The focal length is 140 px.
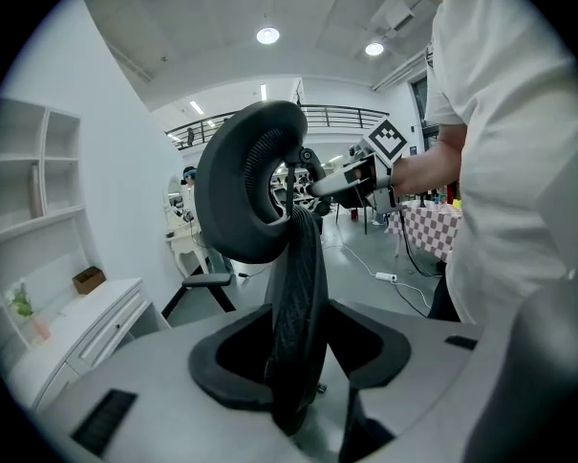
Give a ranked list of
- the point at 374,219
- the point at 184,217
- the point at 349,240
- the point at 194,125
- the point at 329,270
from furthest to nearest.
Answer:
the point at 194,125 → the point at 374,219 → the point at 349,240 → the point at 329,270 → the point at 184,217

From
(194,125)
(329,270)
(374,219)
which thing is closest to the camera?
(329,270)

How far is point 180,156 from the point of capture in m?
2.085

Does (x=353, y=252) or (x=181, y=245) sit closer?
(x=181, y=245)

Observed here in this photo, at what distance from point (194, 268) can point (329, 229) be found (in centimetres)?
294.0

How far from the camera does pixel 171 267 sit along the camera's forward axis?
5.310 feet

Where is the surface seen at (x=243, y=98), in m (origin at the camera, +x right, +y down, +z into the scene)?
(-2.168, -6.067, 4.984)

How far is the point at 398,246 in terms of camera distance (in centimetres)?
174.3

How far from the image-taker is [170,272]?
1584 mm

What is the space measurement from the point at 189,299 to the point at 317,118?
580.2cm

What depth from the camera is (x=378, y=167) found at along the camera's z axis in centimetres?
19.5

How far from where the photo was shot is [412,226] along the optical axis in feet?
4.488

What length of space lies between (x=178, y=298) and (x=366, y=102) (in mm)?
7608

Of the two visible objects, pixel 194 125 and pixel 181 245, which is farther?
pixel 194 125

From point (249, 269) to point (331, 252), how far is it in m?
1.372

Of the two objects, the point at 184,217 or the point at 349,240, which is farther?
the point at 349,240

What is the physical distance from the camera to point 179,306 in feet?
4.883

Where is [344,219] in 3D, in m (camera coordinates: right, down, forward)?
(1.605, -0.342, 3.994)

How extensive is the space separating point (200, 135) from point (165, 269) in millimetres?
5046

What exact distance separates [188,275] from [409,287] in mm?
2824

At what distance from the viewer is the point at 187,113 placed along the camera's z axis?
4.998 m

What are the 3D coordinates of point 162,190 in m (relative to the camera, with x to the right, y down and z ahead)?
(-1.788, -0.557, 1.634)

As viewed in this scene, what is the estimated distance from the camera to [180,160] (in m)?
2.092
